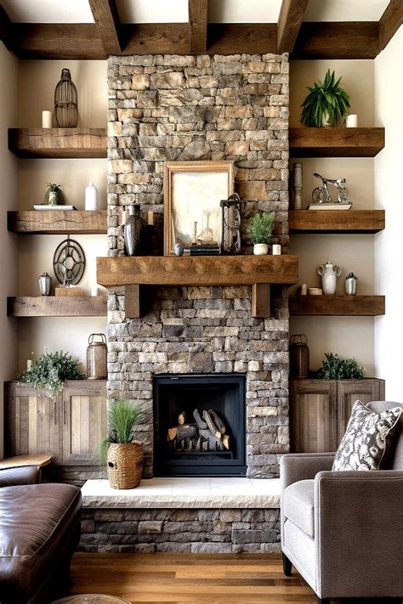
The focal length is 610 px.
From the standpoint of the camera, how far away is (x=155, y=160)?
4.36 meters

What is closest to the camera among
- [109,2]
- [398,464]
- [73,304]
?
[398,464]

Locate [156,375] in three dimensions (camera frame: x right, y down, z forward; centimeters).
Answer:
(-32, 52, 434)

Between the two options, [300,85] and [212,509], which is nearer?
[212,509]

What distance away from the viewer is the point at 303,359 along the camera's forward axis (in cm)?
452

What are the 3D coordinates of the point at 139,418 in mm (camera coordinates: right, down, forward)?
(-438, 828, 4301)

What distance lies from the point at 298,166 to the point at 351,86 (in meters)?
0.80

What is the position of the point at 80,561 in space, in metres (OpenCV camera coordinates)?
(-0.74, 1.59, 3.70)

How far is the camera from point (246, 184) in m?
4.37

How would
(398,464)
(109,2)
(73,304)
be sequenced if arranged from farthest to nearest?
(73,304) > (109,2) > (398,464)

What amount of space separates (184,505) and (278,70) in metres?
3.07

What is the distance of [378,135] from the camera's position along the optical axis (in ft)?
14.7

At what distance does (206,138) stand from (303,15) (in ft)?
3.37

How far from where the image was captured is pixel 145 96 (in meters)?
4.37

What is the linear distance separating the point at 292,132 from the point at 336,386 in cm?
190

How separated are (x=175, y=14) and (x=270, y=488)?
3329mm

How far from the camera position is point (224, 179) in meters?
4.35

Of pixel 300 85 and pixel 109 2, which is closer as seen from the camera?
pixel 109 2

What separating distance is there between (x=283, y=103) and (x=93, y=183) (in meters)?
1.56

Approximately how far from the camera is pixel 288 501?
3262 millimetres

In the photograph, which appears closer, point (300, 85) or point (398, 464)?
point (398, 464)

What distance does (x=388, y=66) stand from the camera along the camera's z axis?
438 cm

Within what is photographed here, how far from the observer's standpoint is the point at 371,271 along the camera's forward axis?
15.6ft
